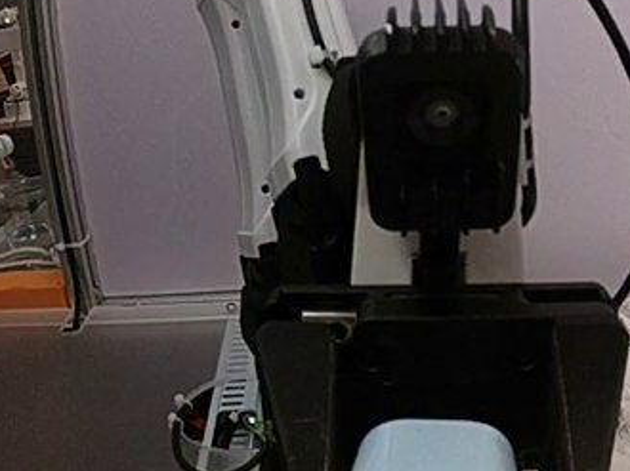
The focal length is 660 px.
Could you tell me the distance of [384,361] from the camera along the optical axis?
0.170 m

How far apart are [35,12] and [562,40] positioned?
1.748 ft

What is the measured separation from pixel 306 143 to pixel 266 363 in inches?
7.06

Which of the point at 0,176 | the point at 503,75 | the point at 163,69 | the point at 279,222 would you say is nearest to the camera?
the point at 503,75

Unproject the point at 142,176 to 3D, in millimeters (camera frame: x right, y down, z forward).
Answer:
(-181, -60, 672)

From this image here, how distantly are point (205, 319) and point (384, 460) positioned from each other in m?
0.596

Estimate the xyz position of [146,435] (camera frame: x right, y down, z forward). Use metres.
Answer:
(-0.136, 0.158, 0.498)

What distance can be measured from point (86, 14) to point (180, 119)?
145mm

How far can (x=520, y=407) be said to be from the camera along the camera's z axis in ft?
0.552

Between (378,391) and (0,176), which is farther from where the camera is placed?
(0,176)

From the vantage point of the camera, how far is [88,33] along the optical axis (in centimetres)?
61.8

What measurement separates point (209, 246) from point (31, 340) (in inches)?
8.51

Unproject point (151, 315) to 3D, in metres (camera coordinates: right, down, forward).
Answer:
(-0.172, 0.084, 0.678)

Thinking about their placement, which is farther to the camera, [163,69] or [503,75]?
[163,69]

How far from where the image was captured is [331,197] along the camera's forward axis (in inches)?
11.99

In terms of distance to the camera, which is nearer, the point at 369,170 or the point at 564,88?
the point at 369,170

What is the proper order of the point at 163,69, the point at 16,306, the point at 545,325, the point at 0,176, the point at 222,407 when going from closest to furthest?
the point at 545,325
the point at 222,407
the point at 163,69
the point at 16,306
the point at 0,176

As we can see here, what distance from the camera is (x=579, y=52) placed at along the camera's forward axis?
62.2cm

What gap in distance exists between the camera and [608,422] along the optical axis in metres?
0.131

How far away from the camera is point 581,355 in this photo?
5.78 inches

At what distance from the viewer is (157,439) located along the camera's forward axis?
1.620 ft

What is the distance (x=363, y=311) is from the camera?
0.174 metres

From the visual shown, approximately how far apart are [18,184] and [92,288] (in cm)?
49.4
